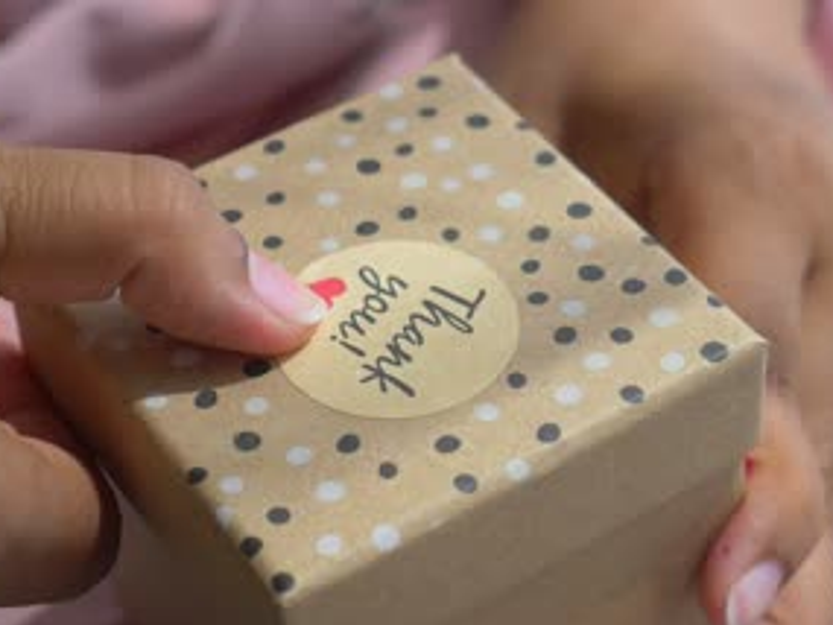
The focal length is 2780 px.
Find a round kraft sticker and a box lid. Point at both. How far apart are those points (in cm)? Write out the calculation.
Round kraft sticker: pixel (404, 331), depth ≈ 37.8 cm
Box lid: pixel (413, 375), depth ≈ 36.9 cm
Gap in the image plane ≈ 0.6 cm
Depth gap = 37.8 - 36.9 = 0.9 cm
Distance = √(gap in the image plane² + depth gap²) = √(0.6² + 0.9²) = 1.1 cm
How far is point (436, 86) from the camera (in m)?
0.411
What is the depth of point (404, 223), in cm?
39.1
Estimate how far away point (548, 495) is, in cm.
36.0
